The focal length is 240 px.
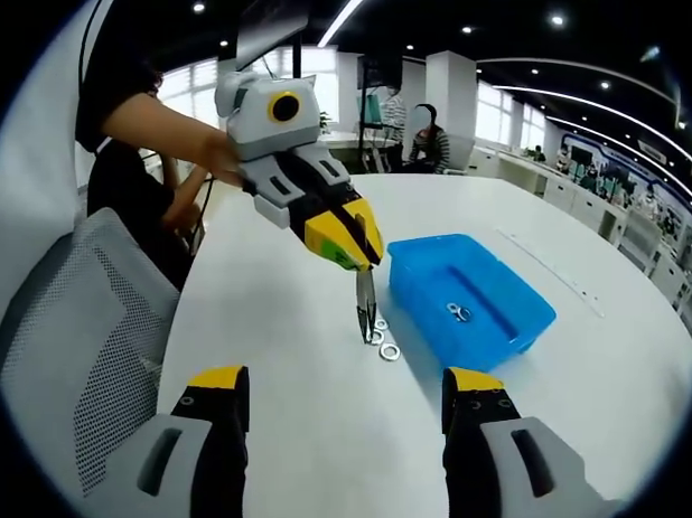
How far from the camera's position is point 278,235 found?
0.392 meters

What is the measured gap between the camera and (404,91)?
366.9cm

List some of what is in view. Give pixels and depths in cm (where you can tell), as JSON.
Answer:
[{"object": "washers", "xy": [390, 351], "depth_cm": 20.3}, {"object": "blue container", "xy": [478, 294], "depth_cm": 25.9}, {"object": "mesh chair", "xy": [67, 339]}]

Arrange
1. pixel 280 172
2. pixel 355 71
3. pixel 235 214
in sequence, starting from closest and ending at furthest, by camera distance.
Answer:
1. pixel 280 172
2. pixel 235 214
3. pixel 355 71

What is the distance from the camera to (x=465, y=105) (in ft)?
10.573

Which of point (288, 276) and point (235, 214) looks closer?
point (288, 276)

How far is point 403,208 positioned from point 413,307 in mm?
320

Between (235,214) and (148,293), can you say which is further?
(235,214)

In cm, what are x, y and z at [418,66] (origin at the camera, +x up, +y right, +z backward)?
(387.5, 142.6, -341.5)

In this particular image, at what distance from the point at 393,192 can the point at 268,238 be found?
1.194 feet

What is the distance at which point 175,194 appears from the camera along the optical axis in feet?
2.282

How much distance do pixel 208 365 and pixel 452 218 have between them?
0.496 m

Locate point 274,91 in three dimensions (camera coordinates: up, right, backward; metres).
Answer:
(0.126, -0.053, -0.139)

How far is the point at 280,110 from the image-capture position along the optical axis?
152 millimetres

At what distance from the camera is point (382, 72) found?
56.06 inches

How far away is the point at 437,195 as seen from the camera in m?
0.603

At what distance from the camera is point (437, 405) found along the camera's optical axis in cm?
15.3

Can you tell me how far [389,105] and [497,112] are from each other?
435.1cm
